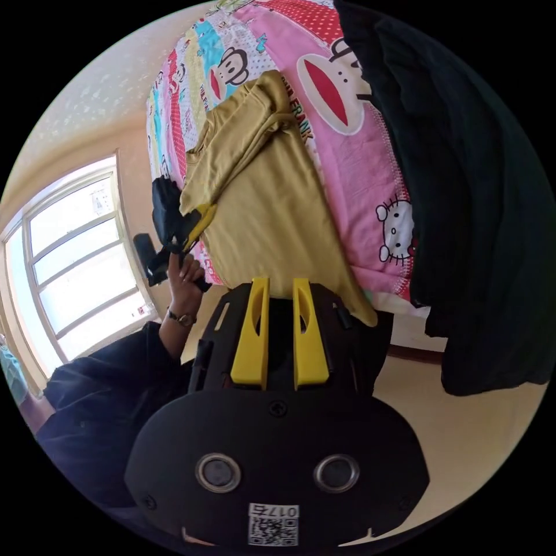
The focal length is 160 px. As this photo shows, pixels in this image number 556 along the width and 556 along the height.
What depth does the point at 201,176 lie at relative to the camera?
0.334 meters

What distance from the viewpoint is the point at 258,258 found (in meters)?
0.333

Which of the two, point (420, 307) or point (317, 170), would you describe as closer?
point (420, 307)

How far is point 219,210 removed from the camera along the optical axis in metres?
0.368

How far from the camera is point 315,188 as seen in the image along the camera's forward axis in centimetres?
19.8

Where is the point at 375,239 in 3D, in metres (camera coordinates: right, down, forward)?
(0.121, -0.054, 0.171)

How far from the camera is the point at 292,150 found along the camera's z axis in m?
0.197

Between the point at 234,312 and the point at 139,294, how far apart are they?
5.555 feet

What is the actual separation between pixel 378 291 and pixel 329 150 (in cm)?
19.9

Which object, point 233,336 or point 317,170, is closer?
point 233,336

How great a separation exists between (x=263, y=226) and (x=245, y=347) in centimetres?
25.8

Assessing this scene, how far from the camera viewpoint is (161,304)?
1.267 m

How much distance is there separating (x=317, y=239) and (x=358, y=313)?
0.397 ft

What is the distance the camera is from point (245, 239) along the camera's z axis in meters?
0.340

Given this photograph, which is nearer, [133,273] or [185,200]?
[185,200]

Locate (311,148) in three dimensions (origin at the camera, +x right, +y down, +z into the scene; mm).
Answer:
(50, -194, 181)

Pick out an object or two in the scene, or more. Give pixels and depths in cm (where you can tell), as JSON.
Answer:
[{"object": "larger black garment", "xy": [464, 174]}, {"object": "dark garment", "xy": [165, 208], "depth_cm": 48.2}]

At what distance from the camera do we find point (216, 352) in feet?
0.222
